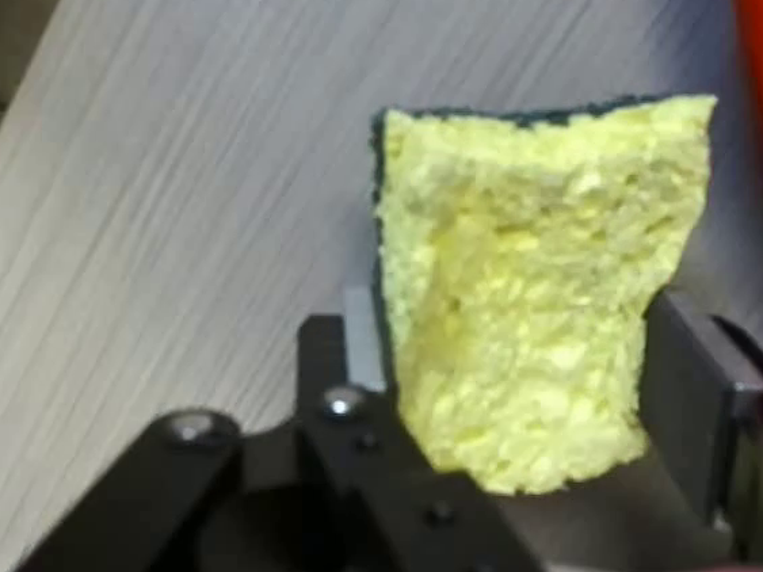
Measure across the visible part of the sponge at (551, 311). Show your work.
Actual span: about 6.3 cm
Opposite edges: (542, 118), (560, 488)
Span in pixels = sqrt((560 - 542)^2 + (488 - 118)^2) = 370 px
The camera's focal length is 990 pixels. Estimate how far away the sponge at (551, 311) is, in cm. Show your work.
Depth = focal length * actual span / span in pixels = 990 * 6.3 / 370 = 16.9 cm
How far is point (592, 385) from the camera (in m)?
0.166
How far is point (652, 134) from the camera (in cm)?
15.2
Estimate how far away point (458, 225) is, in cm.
15.3
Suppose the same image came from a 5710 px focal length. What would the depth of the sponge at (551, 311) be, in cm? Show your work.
Depth = focal length * actual span / span in pixels = 5710 * 6.3 / 370 = 97.2 cm
